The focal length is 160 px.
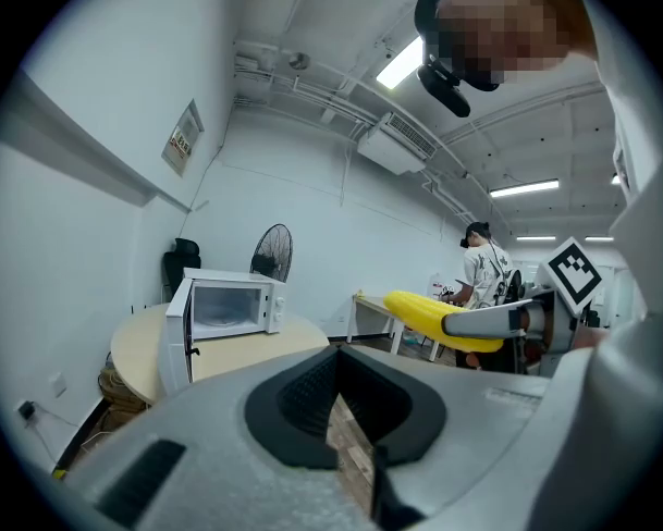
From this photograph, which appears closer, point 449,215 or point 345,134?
point 345,134

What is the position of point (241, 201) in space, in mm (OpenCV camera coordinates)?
(-1074, -757, 1741)

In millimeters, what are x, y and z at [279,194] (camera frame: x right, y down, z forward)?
(-658, -898, 1921)

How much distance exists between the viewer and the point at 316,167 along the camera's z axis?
2078 millimetres

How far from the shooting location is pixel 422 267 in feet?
10.32

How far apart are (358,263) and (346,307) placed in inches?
27.17

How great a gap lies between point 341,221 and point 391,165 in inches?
49.67

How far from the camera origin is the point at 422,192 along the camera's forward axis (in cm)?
301.7

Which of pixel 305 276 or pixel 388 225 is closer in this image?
pixel 305 276

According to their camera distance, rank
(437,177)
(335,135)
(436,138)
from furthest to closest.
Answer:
(437,177) > (335,135) > (436,138)

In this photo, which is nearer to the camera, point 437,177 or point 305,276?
point 305,276

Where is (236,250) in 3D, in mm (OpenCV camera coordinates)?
(-1106, -172, 1764)

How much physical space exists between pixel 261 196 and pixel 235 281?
1.59 metres

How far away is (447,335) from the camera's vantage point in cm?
15.1

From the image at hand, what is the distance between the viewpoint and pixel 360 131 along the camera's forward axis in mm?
2042

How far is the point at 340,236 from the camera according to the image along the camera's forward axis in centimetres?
230.6

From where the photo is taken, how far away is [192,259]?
1415 millimetres

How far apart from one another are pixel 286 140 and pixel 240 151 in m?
0.63

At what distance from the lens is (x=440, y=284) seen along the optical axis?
3105mm

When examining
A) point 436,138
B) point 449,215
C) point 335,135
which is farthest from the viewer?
point 449,215

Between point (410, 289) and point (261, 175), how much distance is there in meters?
3.17

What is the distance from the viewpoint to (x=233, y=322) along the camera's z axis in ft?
2.20

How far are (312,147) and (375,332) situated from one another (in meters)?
3.11
